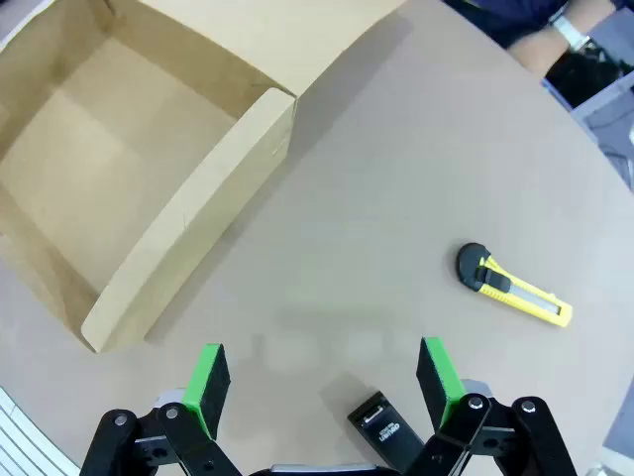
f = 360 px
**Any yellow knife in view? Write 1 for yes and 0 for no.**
1

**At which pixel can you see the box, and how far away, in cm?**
(189, 217), 17 centimetres

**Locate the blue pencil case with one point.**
Can't see any blue pencil case

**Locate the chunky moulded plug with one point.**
No chunky moulded plug visible

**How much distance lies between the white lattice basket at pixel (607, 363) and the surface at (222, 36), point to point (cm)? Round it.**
Not visible

